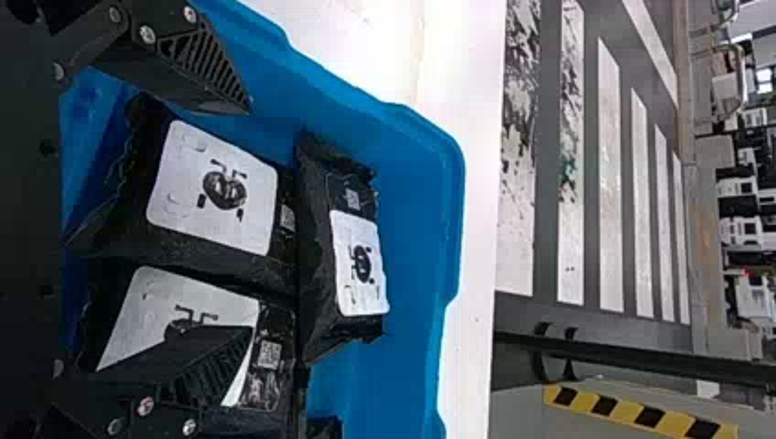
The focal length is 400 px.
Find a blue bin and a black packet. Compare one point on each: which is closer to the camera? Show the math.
Blue bin: at (372, 386), depth ≈ 29.1 cm
Black packet: at (194, 214), depth ≈ 19.3 cm
Comparison: 19.3 < 29.1
Closer to the camera: black packet
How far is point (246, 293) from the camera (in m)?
0.219
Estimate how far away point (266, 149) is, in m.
0.268
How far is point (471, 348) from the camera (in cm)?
42.0
